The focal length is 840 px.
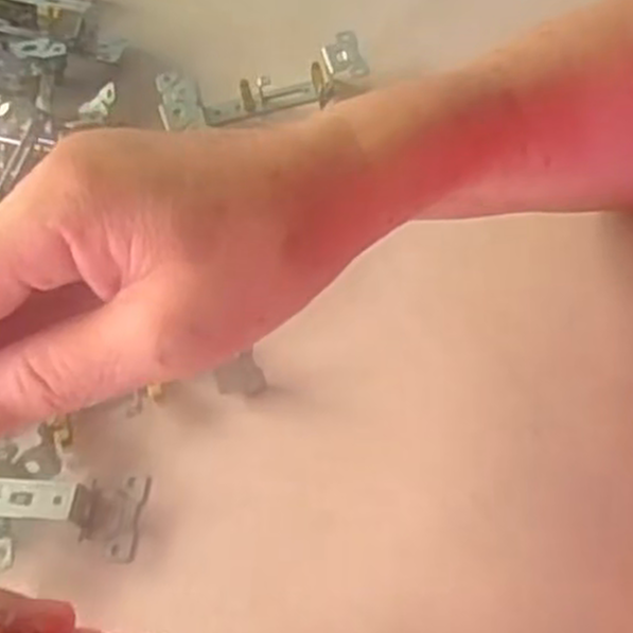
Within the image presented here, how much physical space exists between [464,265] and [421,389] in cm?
5.9

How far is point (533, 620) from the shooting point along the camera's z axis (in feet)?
1.100

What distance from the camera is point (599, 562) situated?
34.0 cm

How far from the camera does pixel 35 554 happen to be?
0.363 meters

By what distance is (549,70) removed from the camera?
302 mm

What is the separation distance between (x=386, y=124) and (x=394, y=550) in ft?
0.577

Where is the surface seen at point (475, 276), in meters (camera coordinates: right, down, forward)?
(0.073, -0.019, 0.383)

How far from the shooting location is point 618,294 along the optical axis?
37.7cm

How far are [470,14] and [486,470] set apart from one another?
0.871 ft

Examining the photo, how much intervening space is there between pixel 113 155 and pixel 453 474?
20.3cm

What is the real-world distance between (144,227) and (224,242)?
21 millimetres

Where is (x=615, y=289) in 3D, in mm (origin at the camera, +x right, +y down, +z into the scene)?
(137, -12, 377)

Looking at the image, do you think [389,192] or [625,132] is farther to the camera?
[625,132]

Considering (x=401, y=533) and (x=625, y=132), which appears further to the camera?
(x=401, y=533)

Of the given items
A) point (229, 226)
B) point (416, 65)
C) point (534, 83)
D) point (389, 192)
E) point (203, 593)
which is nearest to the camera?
point (229, 226)

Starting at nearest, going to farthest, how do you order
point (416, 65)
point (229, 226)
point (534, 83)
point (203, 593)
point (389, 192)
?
point (229, 226) → point (389, 192) → point (534, 83) → point (203, 593) → point (416, 65)

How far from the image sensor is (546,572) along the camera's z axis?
341mm

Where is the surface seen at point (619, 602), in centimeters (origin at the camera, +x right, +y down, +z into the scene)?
(11.5, 10.5, 33.2)

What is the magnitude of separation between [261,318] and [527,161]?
12.1 centimetres

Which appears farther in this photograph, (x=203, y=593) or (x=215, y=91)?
(x=215, y=91)

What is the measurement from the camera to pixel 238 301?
237 millimetres

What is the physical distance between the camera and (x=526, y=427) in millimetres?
368

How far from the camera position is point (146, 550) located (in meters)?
0.362
